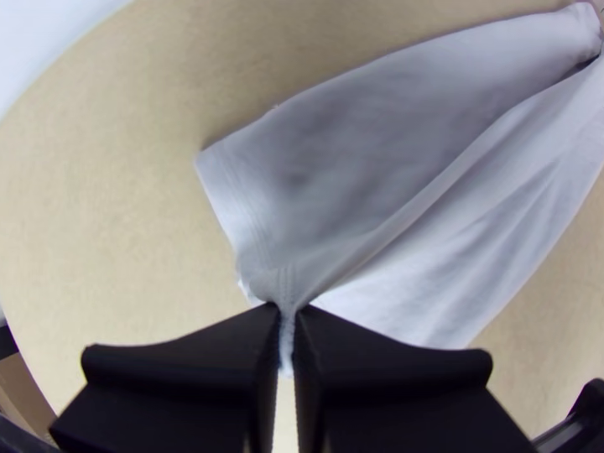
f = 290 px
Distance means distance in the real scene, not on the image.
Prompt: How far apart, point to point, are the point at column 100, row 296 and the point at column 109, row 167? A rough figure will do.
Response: About 9 centimeters apart.

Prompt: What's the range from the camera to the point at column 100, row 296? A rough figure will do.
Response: Roughly 16 centimeters.

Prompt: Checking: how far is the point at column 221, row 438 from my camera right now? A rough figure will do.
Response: About 3 centimeters from the camera.

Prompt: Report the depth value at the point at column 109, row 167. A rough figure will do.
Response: I'd say 16 centimeters.

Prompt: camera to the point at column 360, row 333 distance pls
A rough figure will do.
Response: Somewhere near 7 centimeters.

